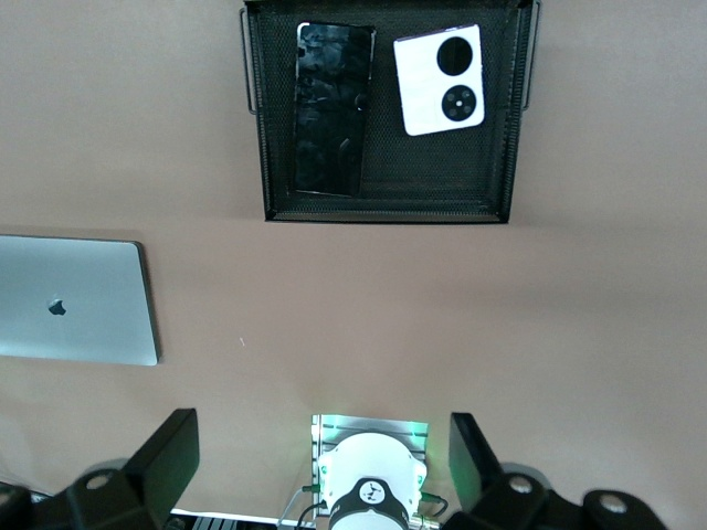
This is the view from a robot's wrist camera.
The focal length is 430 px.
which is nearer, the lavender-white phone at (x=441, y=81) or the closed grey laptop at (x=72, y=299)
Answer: The lavender-white phone
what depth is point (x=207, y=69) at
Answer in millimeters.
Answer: 532 millimeters
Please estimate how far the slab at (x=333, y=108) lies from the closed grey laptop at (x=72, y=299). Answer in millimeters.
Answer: 539 millimeters
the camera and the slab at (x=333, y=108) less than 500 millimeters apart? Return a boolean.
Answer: True
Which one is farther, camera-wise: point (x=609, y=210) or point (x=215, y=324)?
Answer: Point (x=215, y=324)
